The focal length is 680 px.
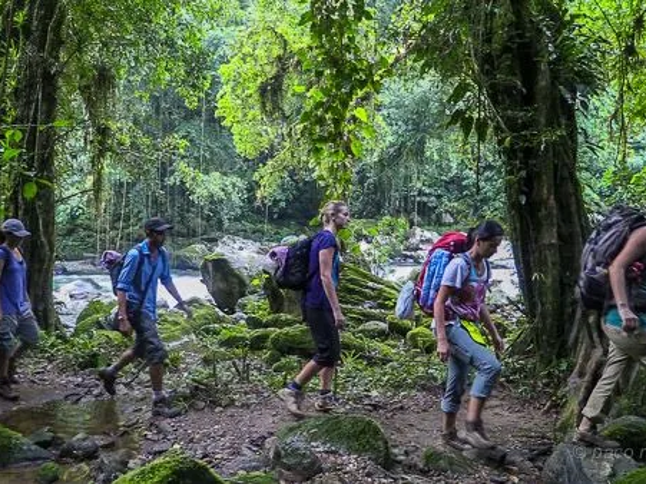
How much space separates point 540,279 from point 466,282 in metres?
2.25

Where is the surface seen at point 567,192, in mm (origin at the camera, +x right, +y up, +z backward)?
(2486, 503, -7054)

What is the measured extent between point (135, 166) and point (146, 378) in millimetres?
4981

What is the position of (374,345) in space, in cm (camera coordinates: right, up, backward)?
(71, -144, -948)

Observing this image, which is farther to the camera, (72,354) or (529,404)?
(72,354)

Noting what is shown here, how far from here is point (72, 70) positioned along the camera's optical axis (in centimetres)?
1030

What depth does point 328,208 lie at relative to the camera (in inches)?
228

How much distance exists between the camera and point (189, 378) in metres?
7.39

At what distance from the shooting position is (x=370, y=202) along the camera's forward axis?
32150 millimetres

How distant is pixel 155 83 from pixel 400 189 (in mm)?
18425

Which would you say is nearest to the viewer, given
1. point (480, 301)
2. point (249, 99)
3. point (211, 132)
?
point (480, 301)

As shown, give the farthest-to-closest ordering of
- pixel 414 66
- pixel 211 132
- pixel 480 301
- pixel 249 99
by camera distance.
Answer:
pixel 211 132 > pixel 249 99 > pixel 414 66 > pixel 480 301

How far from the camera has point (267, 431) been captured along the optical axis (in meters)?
5.56

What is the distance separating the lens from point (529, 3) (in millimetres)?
6697

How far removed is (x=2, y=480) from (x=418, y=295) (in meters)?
3.18

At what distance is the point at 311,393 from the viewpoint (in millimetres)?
6885

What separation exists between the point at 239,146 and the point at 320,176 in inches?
345

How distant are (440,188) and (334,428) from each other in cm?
3009

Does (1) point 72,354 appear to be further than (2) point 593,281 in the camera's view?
Yes

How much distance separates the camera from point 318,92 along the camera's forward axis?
17.7 ft

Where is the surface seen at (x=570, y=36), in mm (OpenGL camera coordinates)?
(2435, 2025, -6833)

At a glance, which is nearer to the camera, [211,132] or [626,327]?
[626,327]

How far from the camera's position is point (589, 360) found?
19.4 ft
